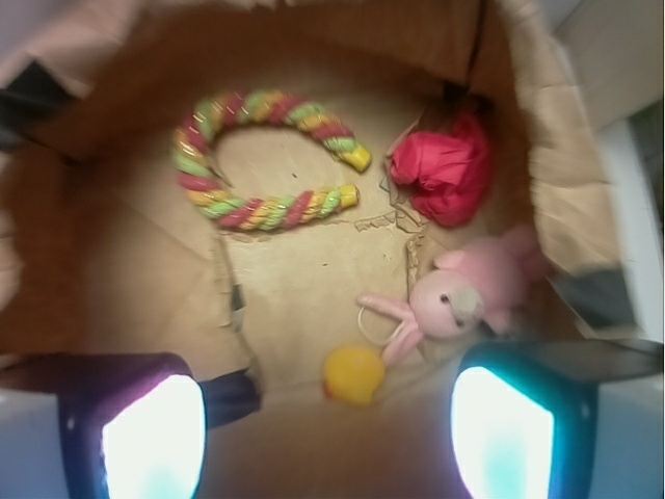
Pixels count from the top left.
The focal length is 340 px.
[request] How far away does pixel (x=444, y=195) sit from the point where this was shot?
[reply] Around 17.4 centimetres.
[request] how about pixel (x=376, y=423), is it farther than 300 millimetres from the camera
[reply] No.
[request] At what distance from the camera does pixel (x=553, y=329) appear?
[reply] Around 15.9 centimetres.
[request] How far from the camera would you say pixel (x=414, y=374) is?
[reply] Around 19.8 centimetres.
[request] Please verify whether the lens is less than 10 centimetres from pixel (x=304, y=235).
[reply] No.
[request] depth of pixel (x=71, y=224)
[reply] Around 20.1 centimetres.
